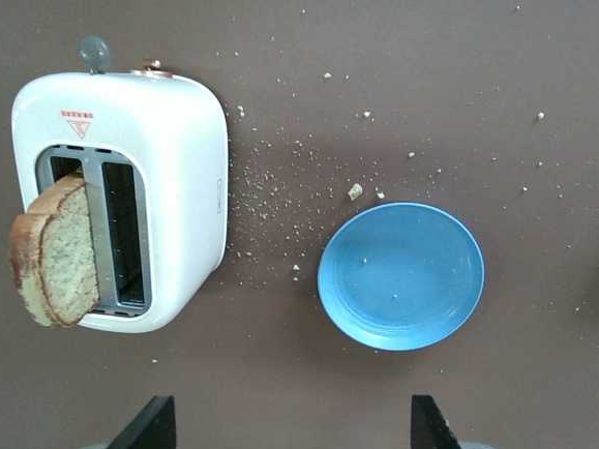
If the slice at [53, 263] slid into the toaster at [143, 131], which way would the toaster at [143, 131] get knocked from the camera's view, left or right?
Answer:
Right.
If a caption for this image read 'the slice at [53, 263] is on the left, the toaster at [143, 131] is on the right', would the caption contain an error?
Answer:
No.
